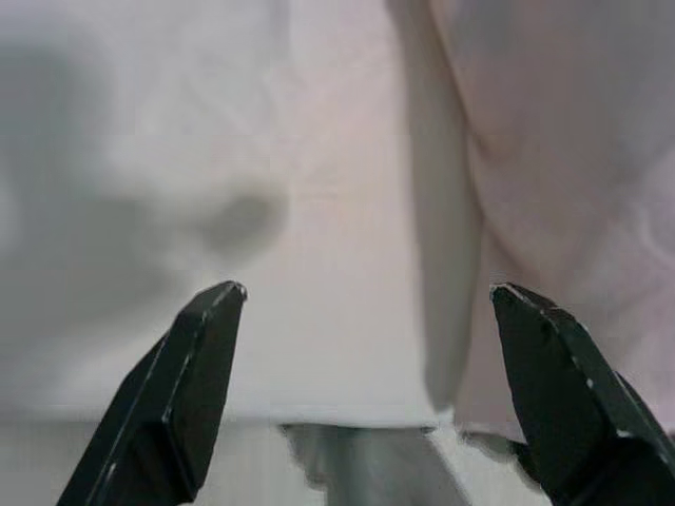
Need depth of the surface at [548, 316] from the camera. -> approx. 87 mm
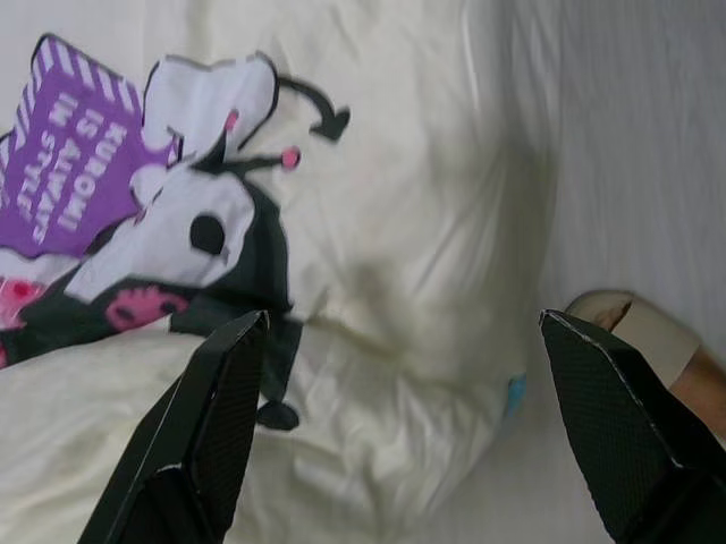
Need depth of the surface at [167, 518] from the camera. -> approx. 68 mm
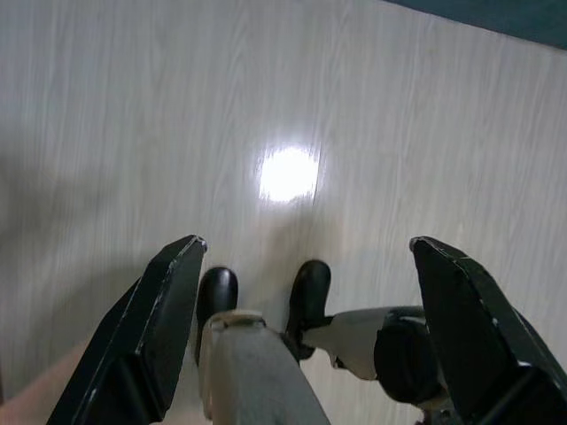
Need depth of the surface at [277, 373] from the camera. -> approx. 259 mm
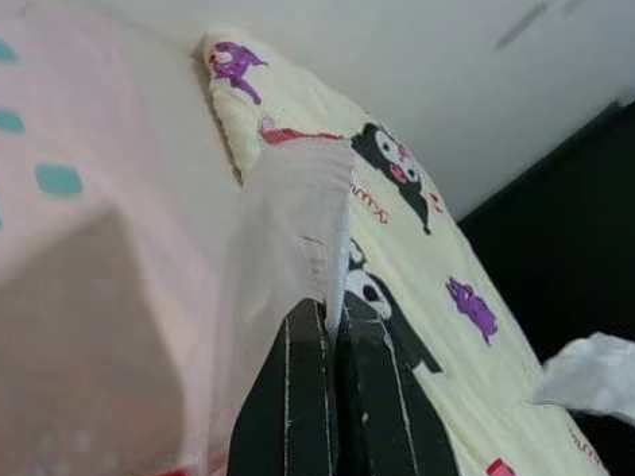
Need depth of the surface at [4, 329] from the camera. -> approx. 209 mm
